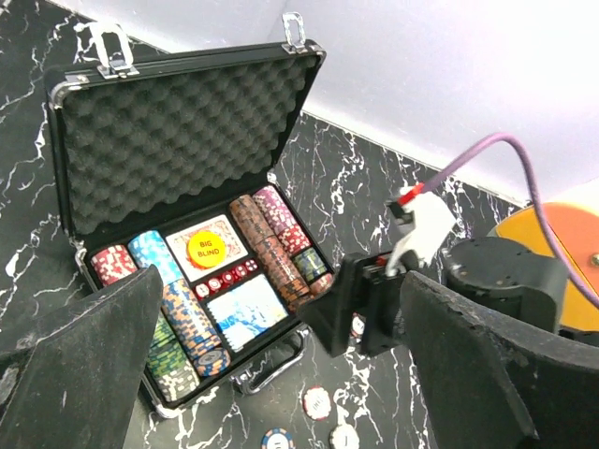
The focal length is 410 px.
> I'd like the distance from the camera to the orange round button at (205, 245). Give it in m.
0.511
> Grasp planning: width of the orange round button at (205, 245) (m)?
0.049
